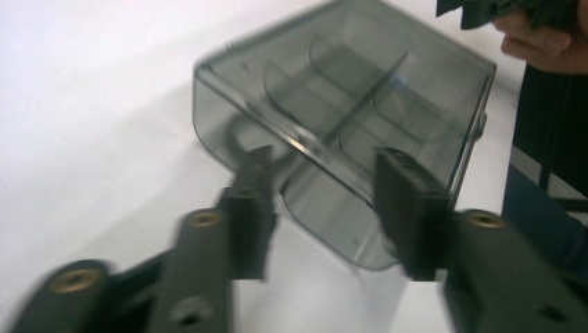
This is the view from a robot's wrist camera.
is the camera less than 500 millimetres away from the box located at [347, 118]
Write 1 for yes and 0 for no.
1

Depth to the point at [45, 260], please.
The point at [45, 260] appears at a camera distance of 113 millimetres.

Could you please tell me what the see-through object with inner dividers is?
A clear plastic box

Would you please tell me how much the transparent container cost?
I can't tell from the photo.

Of the two, the point at [533, 24] and the point at [27, 149], which is closest to the camera?
In the comparison between the point at [533, 24] and the point at [27, 149], the closer to the camera is the point at [27, 149].

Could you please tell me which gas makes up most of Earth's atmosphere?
Nitrogen

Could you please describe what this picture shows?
A clear, divided plastic box sits on a white surface in front of dark gripper fingers, with part of a person's hand holding something dark green at the upper right.

